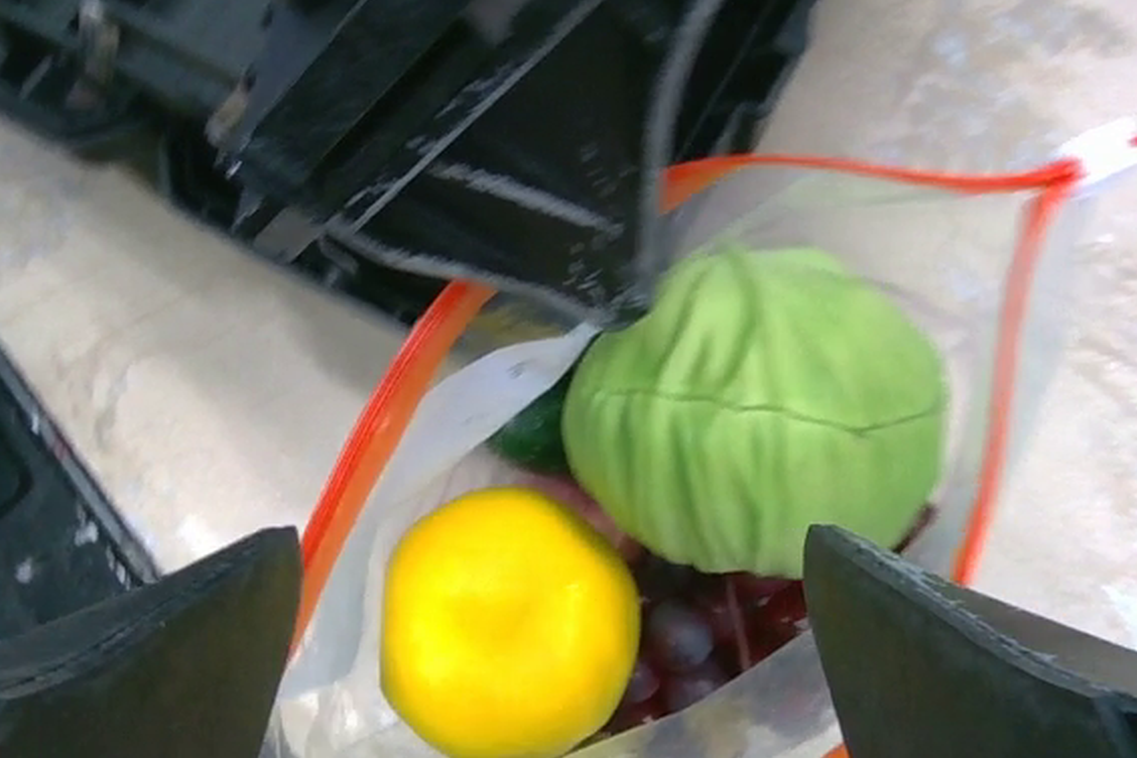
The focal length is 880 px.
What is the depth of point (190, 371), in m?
0.44
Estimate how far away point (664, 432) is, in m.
0.20
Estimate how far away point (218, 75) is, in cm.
26.2
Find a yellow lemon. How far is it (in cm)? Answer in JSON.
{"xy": [513, 601], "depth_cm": 22.9}
